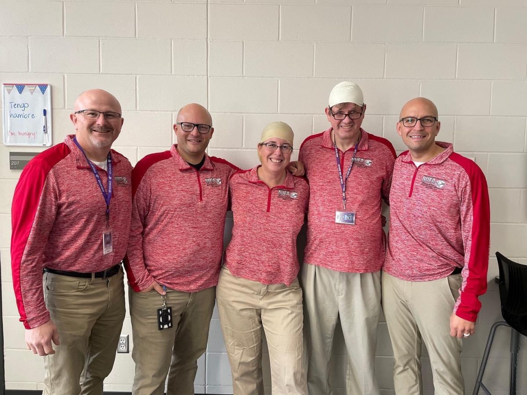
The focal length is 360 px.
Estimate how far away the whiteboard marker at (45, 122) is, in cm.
239.5
